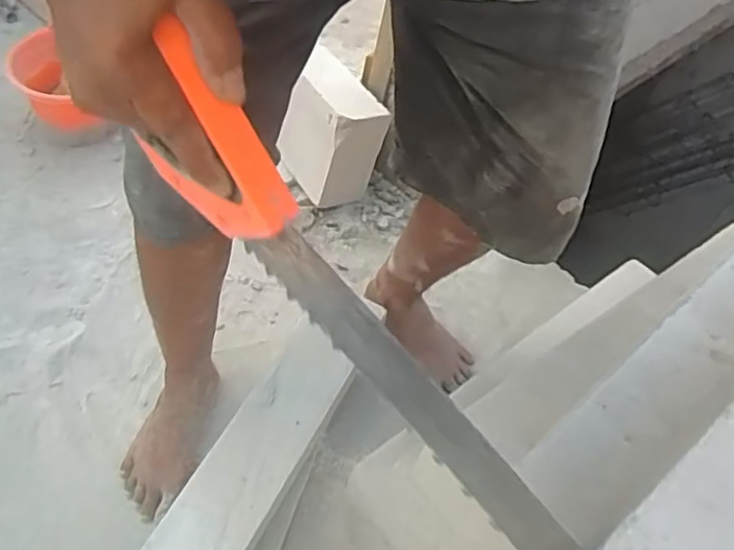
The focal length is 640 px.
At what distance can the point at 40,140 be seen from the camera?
4.040ft

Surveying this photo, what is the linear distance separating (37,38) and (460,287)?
3.225ft

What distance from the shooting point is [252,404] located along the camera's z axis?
842 mm

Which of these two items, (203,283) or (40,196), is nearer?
(203,283)

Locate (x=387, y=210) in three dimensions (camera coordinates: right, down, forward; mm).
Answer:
(34, -127, 1238)

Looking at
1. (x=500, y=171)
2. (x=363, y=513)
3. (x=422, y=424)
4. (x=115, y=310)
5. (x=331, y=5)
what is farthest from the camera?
(x=115, y=310)

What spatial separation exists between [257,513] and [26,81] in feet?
3.152

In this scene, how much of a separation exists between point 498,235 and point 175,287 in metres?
0.361

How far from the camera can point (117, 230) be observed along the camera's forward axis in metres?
1.127

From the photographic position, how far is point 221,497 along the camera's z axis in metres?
0.767

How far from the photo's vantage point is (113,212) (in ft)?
3.776

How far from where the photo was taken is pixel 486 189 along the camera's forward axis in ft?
2.105

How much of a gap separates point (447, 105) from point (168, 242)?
30.6 cm

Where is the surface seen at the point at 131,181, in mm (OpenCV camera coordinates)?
(-220, -87, 561)

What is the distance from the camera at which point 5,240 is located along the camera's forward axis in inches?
42.48

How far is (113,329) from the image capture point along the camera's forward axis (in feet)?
3.292

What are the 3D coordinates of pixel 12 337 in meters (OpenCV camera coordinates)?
(-0.570, 0.103, 0.954)

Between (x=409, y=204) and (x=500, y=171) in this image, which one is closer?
(x=500, y=171)

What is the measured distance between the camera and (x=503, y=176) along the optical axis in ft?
2.023

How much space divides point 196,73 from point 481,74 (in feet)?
1.118

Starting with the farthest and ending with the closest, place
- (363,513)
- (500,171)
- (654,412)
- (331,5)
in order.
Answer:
(363,513)
(500,171)
(331,5)
(654,412)

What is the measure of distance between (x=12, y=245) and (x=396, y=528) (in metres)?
0.807

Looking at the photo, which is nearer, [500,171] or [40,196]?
[500,171]
